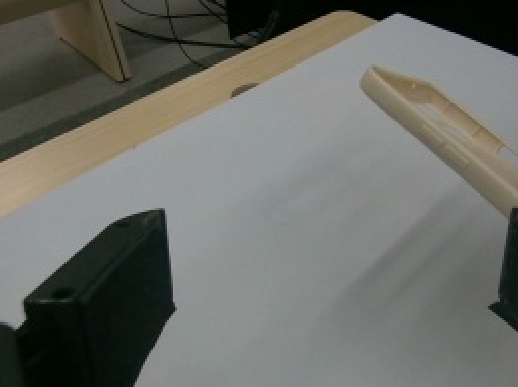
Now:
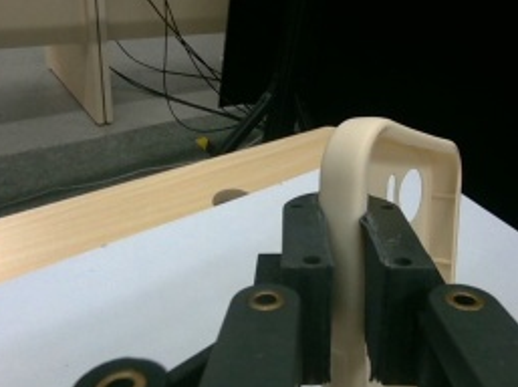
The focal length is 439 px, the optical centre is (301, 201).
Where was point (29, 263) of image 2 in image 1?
[72, 176]
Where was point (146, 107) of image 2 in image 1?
[160, 56]
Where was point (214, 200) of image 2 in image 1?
[233, 93]
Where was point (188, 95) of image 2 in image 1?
[198, 35]
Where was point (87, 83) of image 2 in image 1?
[98, 42]
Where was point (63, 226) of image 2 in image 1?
[95, 142]
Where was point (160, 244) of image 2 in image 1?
[186, 137]
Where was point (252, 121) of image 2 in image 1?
hidden
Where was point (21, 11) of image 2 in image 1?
out of view
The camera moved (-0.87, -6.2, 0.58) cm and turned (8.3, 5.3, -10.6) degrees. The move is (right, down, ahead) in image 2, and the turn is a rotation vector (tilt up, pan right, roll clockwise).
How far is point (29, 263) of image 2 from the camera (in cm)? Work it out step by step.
Match in image 1: (72, 176)
Lens distortion: small
Corrected for the turn = (72, 176) rotated by (-8.3, -5.3, 10.6) degrees = (22, 192)
Disparity in y = 192 - 263 = -71 px
Pixels from centre = 192 - 201 = -9 px
Depth = (focal length * move down - pixels from centre * move ahead) / disparity = (439 * (-6.2) - (-9) * 0.58) / (-71) = (-2721.8 - (-5.22)) / (-71) = -2716.58 / (-71) = 38.3 cm
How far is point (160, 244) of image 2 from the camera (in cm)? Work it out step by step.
Match in image 1: (186, 137)
Lens distortion: small
Corrected for the turn = (186, 137) rotated by (-8.3, -5.3, 10.6) degrees = (152, 176)
Disparity in y = 176 - 244 = -68 px
Pixels from centre = 176 - 201 = -25 px
Depth = (focal length * move down - pixels from centre * move ahead) / disparity = (439 * (-6.2) - (-25) * 0.58) / (-68) = (-2721.8 - (-14.5)) / (-68) = -2707.3 / (-68) = 39.8 cm
